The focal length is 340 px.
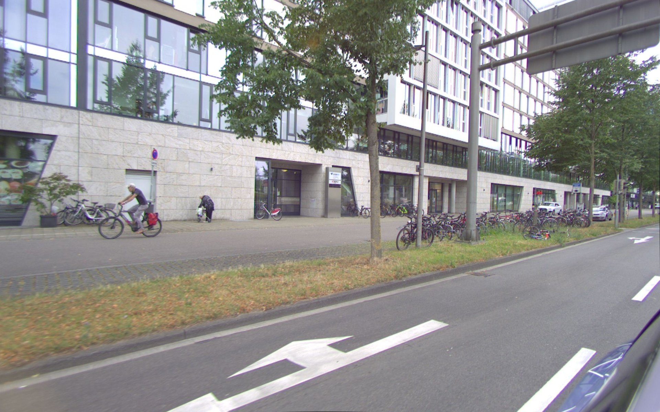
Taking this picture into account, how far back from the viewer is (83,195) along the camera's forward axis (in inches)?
592

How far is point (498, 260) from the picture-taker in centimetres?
893

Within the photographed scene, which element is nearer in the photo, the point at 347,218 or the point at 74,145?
the point at 74,145

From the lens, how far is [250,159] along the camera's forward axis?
66.3 ft

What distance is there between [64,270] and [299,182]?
1924 centimetres

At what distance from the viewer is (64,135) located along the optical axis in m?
14.6

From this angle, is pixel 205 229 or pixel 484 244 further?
pixel 205 229

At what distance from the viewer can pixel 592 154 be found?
2217cm

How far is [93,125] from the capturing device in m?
15.2

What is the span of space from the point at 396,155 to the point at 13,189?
80.4 ft

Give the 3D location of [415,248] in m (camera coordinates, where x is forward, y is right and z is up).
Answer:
(9.88, 2.61, -1.31)

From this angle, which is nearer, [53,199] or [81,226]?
[53,199]

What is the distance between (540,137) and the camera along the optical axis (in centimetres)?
2120

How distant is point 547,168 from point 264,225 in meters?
20.1

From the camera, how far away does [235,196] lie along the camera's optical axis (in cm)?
1961

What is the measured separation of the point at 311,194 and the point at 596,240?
16295 millimetres

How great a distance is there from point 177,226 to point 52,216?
4596mm

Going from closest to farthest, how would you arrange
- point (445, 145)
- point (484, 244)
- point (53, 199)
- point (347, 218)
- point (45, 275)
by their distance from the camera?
1. point (45, 275)
2. point (484, 244)
3. point (53, 199)
4. point (347, 218)
5. point (445, 145)

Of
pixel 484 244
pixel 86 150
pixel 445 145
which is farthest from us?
pixel 445 145

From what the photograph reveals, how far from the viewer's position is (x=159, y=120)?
56.3 feet

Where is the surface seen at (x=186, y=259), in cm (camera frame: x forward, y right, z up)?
(844, -343, -136)

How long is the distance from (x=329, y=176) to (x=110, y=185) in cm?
1270

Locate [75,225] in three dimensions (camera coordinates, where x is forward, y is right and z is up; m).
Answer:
(14.15, -10.39, -0.95)
